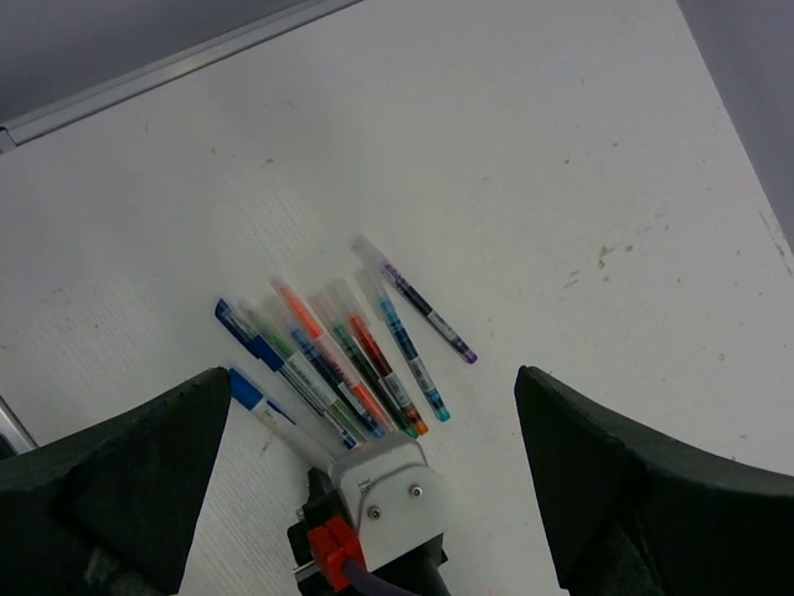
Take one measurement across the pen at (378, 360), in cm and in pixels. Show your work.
Actual size ≈ 14.1 cm
Edges: (333, 282), (421, 433)
Apparent size = √((421 - 333)² + (433 - 282)²) = 175 px
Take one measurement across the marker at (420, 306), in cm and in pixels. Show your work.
Actual size ≈ 14.3 cm
Edges: (353, 239), (474, 360)
Apparent size = √((474 - 353)² + (360 - 239)²) = 171 px
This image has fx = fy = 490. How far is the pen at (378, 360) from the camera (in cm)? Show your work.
Depth = focal length · actual size / apparent size = 490 · 14.1 / 175 = 39.5 cm
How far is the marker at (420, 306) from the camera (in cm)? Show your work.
Depth = focal length · actual size / apparent size = 490 · 14.3 / 171 = 41.0 cm
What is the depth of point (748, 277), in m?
0.532
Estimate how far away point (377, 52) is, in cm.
40.3
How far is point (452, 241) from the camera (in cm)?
41.6
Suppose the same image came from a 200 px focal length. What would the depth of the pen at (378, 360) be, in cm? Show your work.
Depth = focal length · actual size / apparent size = 200 · 14.1 / 175 = 16.1 cm
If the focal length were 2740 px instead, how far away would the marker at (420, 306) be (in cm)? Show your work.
Depth = focal length · actual size / apparent size = 2740 · 14.3 / 171 = 229.1 cm
